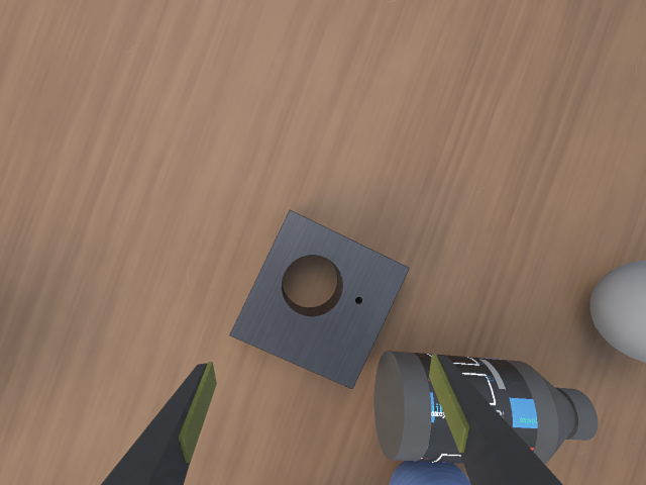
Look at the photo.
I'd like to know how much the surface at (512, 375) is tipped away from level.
about 64 degrees
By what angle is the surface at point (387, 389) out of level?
about 90 degrees
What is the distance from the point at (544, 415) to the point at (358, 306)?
about 5 in
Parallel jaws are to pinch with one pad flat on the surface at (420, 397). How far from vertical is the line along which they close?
about 31 degrees
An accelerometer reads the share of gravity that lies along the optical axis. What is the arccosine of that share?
about 6 degrees
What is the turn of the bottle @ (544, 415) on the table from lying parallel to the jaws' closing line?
about 8 degrees
